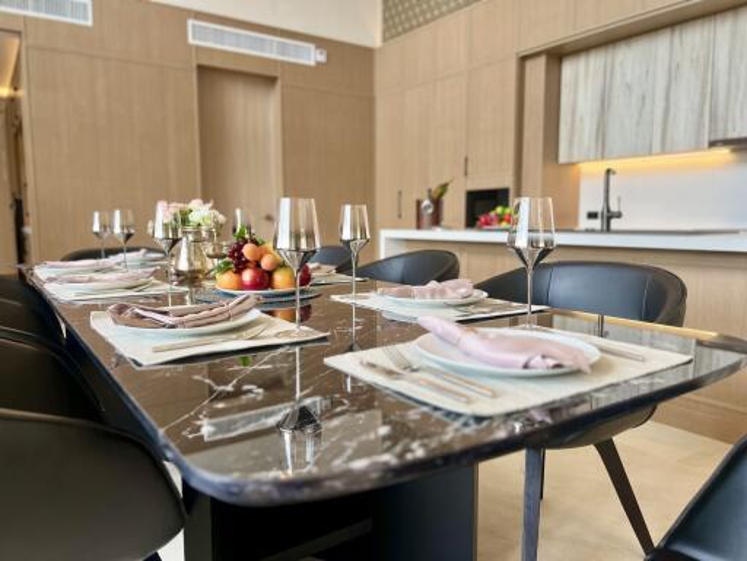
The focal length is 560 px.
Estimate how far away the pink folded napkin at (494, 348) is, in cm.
71.6
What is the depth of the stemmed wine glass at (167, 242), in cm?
163.2
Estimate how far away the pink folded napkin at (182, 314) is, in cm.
104.2
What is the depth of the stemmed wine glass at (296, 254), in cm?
99.8
